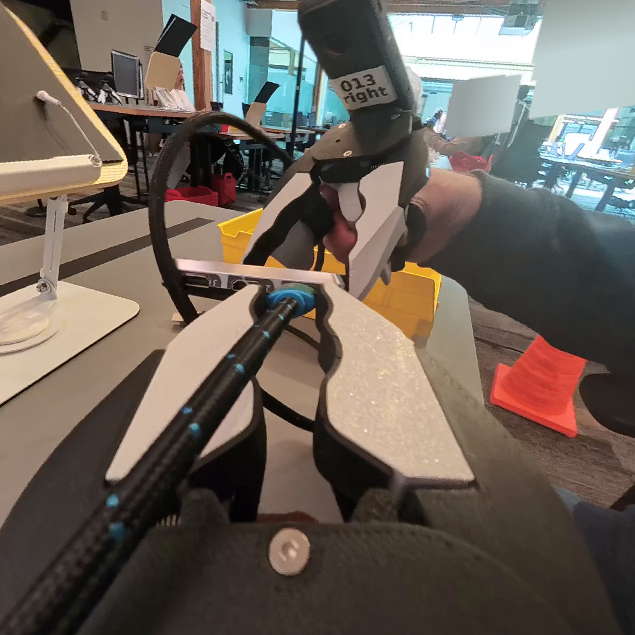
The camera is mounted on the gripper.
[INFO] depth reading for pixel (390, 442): 7.0 centimeters.
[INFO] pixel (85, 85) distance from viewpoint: 210.9 centimeters.
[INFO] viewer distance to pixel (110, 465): 6.1 centimeters.
